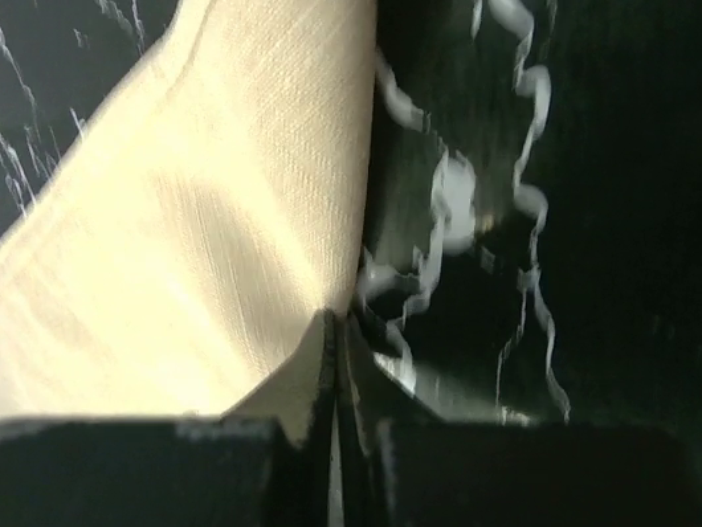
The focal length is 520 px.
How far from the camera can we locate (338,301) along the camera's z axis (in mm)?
143

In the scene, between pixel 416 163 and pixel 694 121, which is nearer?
pixel 694 121

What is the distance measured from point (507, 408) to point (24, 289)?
26.9 centimetres

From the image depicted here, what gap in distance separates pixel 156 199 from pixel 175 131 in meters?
0.029

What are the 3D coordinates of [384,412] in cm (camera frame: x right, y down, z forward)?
(0.5, 2.3, 7.9)

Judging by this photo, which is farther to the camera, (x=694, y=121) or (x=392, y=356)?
(x=392, y=356)

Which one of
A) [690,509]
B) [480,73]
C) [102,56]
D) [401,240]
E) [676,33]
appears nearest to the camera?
[690,509]

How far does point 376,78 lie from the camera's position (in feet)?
0.397

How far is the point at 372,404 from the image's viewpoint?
0.082 m

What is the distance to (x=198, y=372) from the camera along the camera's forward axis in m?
0.201

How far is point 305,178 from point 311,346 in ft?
0.139

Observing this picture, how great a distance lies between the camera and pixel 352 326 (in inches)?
5.12

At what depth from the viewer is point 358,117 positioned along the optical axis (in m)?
0.119

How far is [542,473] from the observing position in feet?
0.104

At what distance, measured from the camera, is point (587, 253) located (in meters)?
0.106

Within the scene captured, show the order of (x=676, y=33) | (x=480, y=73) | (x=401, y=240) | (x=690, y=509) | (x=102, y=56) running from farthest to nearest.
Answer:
(x=102, y=56) → (x=401, y=240) → (x=480, y=73) → (x=676, y=33) → (x=690, y=509)

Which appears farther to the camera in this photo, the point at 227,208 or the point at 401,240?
the point at 227,208

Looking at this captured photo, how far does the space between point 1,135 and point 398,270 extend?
8.70 inches

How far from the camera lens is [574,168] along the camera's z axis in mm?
102

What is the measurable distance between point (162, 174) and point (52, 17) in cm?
8.1

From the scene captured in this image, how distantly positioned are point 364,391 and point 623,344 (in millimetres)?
57

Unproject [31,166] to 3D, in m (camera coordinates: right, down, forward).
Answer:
(-0.149, -0.045, 0.237)

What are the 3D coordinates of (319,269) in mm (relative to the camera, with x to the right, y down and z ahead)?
(-8, 2, 140)
